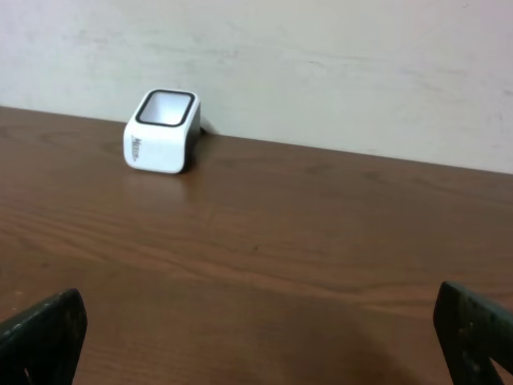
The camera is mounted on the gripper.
Query: Forward gap along the tool axis between gripper tips and the white barcode scanner at (164, 126)? I need it in cm.
Result: The approach-axis offset between the TCP and the white barcode scanner at (164, 126) is 38.5cm.
Query: lateral offset of the white barcode scanner at (164, 126) from the end effector's fingertips. I need it in cm.
Result: The lateral offset of the white barcode scanner at (164, 126) from the gripper fingertips is 12.4cm to the left.
